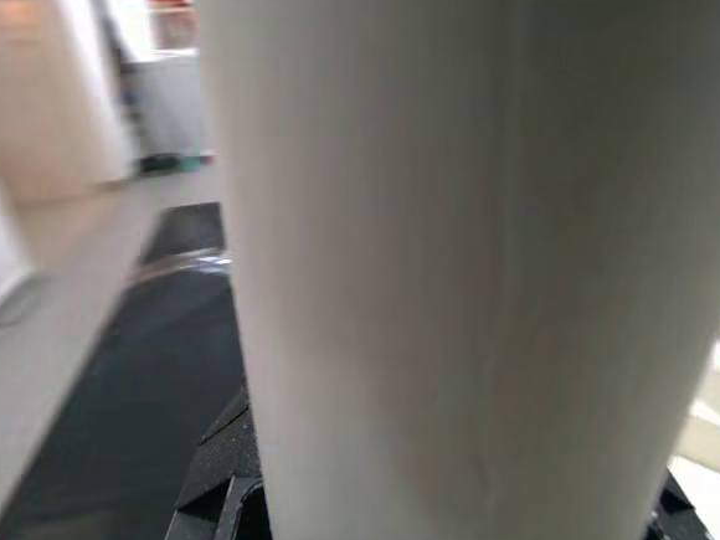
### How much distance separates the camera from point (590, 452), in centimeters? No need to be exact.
6 cm

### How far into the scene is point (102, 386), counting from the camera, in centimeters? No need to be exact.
38 cm

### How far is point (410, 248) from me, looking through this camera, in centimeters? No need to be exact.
5 cm

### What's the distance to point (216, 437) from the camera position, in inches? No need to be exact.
3 in

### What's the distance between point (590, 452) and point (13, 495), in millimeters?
371 mm

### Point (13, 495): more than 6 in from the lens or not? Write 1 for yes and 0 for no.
1

